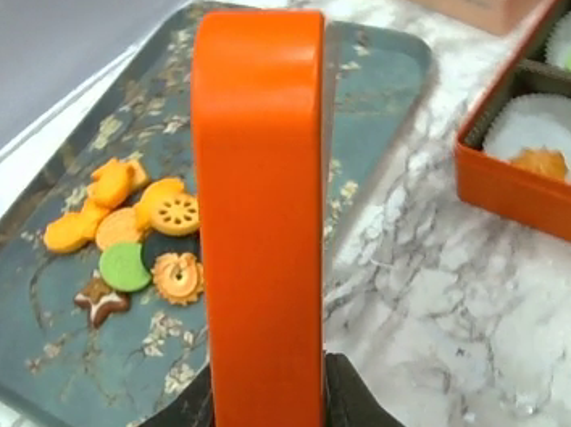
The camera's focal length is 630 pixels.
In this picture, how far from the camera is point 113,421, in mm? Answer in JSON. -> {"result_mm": 458}
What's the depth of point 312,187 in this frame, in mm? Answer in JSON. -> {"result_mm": 86}
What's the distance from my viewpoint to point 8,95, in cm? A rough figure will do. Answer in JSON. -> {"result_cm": 67}
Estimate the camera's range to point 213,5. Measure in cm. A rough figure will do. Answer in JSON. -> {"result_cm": 72}
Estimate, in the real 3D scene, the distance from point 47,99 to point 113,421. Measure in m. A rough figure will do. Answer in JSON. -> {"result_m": 0.39}
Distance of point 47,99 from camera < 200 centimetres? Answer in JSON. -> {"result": true}
